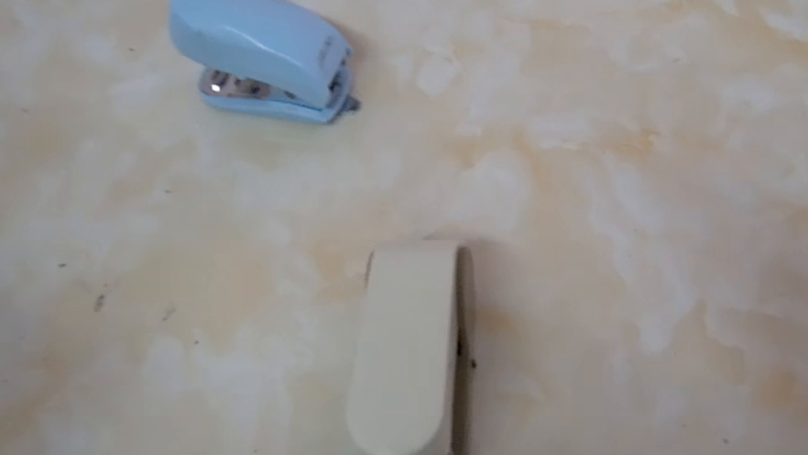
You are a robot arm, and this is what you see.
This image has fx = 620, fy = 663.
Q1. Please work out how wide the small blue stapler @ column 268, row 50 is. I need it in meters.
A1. 0.042 meters

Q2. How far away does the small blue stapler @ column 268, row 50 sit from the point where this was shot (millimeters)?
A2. 198 millimeters

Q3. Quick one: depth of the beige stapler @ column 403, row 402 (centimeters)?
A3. 13.5 centimeters

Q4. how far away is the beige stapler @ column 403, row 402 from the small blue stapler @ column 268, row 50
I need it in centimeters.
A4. 12.5 centimeters

